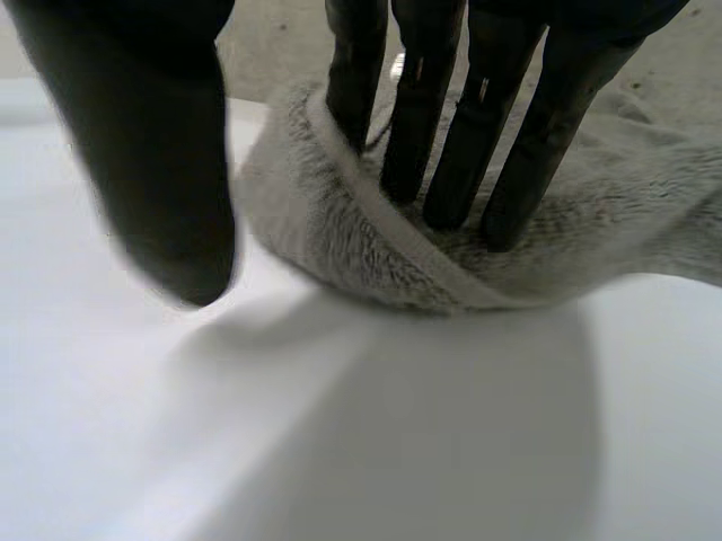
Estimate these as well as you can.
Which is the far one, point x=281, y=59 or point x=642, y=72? Point x=281, y=59.
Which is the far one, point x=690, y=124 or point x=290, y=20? Point x=290, y=20.
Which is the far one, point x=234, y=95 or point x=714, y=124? Point x=234, y=95.
